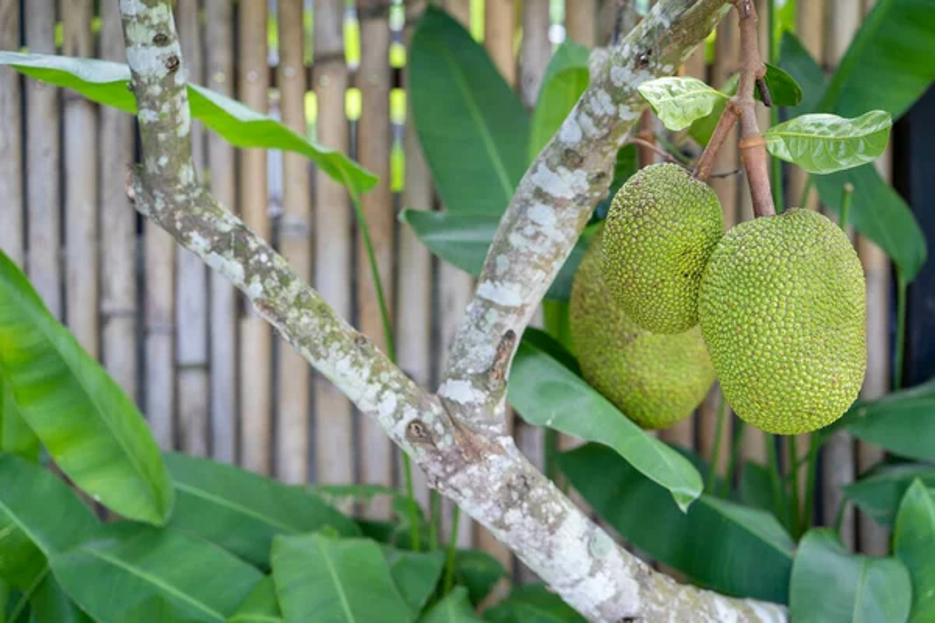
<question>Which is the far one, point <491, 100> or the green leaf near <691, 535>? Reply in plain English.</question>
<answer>That would be point <491, 100>.</answer>
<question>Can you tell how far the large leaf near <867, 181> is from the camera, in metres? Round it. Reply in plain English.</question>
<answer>1.7 m or so.</answer>
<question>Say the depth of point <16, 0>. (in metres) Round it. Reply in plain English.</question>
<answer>Around 1.9 m.</answer>
